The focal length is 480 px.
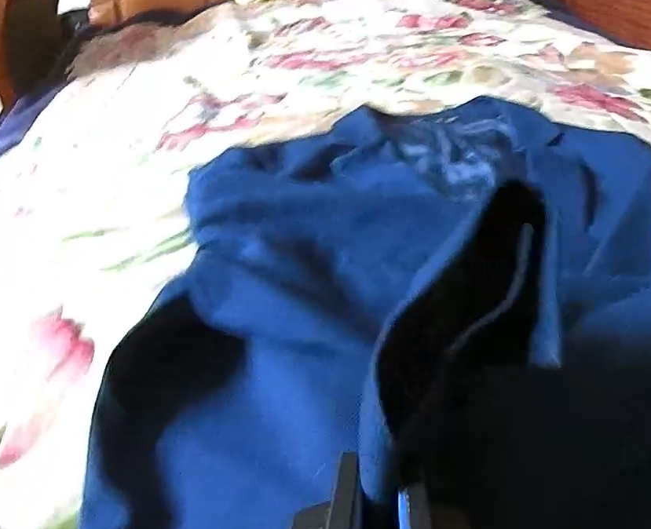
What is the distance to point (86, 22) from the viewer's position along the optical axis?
52.35 inches

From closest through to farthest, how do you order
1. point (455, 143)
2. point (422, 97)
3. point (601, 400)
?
point (601, 400) < point (455, 143) < point (422, 97)

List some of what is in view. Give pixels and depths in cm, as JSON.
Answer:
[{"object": "blue jacket", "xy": [314, 262], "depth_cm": 26.5}, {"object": "floral blanket", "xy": [25, 231], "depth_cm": 41.1}]

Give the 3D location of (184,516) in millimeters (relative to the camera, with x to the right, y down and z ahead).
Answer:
(-57, 94, 164)

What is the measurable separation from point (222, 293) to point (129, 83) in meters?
0.817

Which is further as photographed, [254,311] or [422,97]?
[422,97]

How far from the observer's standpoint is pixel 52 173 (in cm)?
53.8

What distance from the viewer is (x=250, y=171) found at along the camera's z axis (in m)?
0.364

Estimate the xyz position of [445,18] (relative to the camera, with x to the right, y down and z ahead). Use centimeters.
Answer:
(25.5, -58.2, 100.2)

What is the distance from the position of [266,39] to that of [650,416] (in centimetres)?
105.4

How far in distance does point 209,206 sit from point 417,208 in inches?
5.25

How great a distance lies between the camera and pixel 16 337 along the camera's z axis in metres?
0.277

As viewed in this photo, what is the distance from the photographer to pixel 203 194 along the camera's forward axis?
331 mm

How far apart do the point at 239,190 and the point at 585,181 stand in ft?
0.862

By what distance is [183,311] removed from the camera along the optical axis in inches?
8.84

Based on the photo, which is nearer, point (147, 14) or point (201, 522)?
point (201, 522)

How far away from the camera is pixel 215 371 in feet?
0.722

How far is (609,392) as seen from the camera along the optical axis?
0.523 feet
